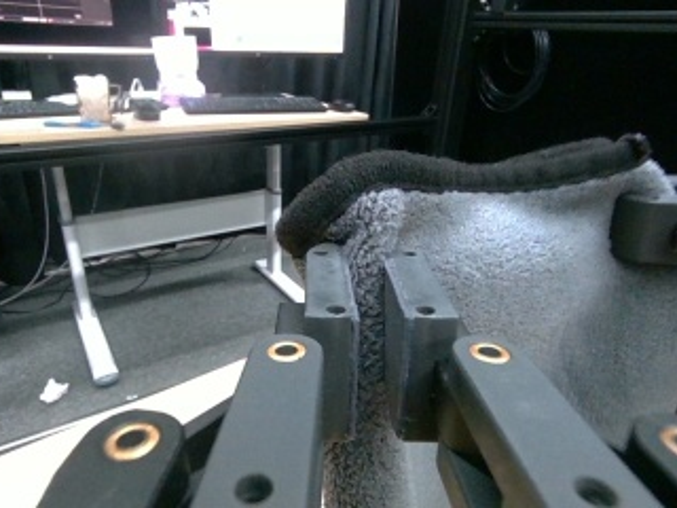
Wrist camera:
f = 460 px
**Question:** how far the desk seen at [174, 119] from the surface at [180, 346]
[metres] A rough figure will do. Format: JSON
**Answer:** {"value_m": 0.7}

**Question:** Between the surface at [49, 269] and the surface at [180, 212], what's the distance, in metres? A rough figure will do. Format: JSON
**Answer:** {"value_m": 0.6}

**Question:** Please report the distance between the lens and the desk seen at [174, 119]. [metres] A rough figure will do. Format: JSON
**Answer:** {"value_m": 1.2}

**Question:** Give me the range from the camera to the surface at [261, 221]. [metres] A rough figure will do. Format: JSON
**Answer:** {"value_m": 1.9}

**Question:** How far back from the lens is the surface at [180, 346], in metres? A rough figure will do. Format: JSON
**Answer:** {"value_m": 1.5}

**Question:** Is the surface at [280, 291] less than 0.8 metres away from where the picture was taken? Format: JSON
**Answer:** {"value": false}

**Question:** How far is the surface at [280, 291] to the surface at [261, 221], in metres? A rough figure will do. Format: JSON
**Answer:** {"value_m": 0.3}

